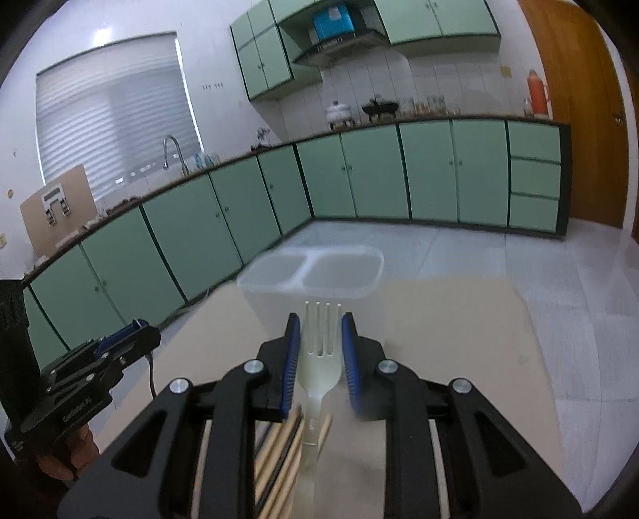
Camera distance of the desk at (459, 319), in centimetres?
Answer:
28.5
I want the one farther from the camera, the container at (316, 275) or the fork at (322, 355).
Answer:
container
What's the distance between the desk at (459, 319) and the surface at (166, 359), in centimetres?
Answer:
46.9
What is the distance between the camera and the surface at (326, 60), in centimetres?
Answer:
162.8
